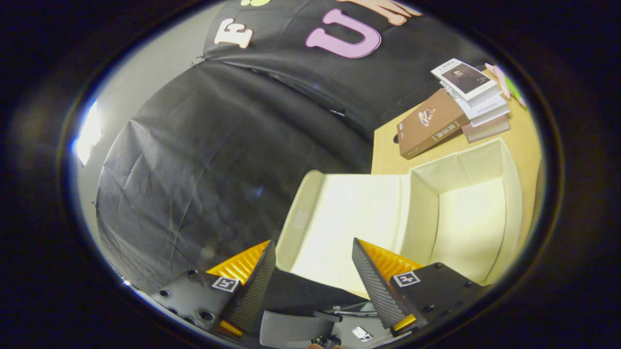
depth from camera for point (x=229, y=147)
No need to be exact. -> 0.56 m
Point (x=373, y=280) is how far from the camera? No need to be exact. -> 0.08 m
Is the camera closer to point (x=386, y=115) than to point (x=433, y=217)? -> nope
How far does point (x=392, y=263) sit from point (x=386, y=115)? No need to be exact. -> 0.89 m
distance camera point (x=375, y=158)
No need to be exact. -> 0.66 m
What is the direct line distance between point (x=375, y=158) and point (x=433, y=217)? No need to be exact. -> 0.45 m
